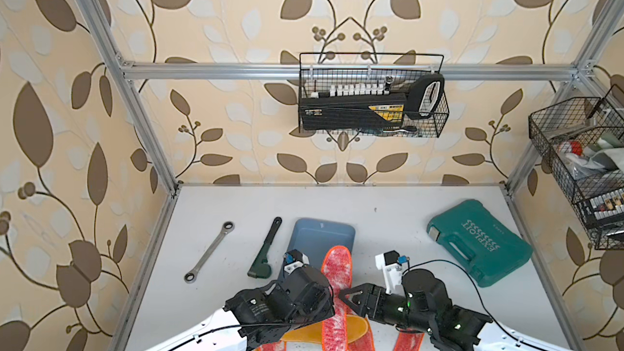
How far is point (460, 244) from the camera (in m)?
1.036
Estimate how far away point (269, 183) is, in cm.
126.9
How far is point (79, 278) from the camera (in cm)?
82.1
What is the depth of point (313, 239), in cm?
108.5
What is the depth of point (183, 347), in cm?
47.1
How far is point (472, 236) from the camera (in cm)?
103.5
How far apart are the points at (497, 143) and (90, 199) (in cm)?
115.5
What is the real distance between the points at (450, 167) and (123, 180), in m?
1.006
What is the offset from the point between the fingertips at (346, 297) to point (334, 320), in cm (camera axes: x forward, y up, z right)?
-1.3, -4.6, -2.7
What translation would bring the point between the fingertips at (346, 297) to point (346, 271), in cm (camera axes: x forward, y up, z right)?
0.8, 5.5, 0.2
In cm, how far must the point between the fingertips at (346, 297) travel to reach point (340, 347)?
10.5
